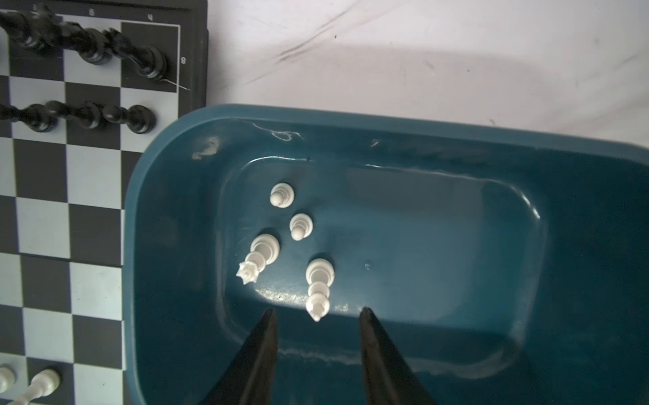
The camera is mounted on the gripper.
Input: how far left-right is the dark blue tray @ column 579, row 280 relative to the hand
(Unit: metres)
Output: 0.15 m right
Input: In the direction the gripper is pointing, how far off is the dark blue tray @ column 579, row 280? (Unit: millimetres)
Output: ~31 mm
